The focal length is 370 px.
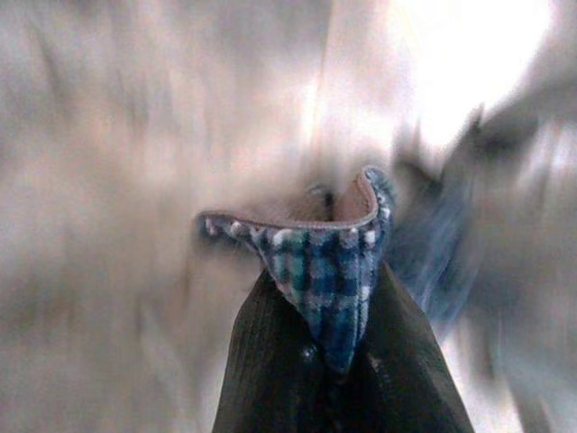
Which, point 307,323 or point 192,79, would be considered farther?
point 192,79

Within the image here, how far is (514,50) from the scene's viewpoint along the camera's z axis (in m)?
0.853

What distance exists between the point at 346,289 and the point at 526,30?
107.6cm

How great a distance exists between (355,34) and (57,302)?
2.975ft

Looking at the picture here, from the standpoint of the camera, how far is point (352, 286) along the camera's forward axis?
61 mm

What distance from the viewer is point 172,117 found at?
2.550 feet

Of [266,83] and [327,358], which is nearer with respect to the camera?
[327,358]

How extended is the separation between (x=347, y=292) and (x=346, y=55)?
0.835 meters

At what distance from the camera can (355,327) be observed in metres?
0.060

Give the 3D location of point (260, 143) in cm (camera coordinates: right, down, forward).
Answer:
(-6.3, -15.4, 78.3)

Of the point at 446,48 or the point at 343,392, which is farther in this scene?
the point at 446,48

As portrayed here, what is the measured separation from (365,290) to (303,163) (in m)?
0.737

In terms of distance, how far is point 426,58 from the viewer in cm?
81.8

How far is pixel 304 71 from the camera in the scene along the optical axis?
79.3 centimetres

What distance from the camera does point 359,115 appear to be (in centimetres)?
80.1

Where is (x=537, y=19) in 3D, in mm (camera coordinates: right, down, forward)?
(595, -469, 864)

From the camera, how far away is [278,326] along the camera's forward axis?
6.2 centimetres

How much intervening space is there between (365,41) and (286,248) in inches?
33.87

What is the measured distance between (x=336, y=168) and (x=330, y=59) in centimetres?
24.2

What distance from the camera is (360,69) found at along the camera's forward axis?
804mm

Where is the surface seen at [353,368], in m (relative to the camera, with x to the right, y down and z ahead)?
(0.010, 0.024, 0.058)
